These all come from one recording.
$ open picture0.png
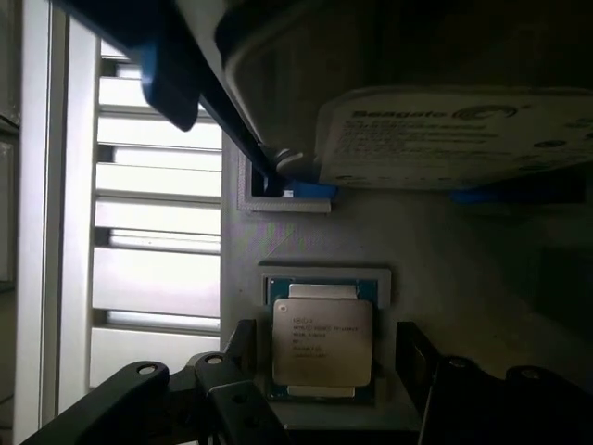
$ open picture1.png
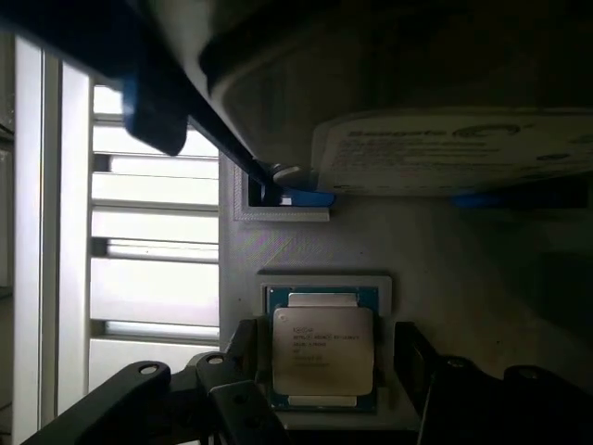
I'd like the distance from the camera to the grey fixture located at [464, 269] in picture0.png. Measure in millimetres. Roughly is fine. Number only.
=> 163
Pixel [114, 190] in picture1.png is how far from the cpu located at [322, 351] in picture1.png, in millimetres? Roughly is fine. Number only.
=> 121
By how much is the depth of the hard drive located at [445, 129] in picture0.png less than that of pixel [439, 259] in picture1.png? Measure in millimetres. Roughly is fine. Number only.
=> 103
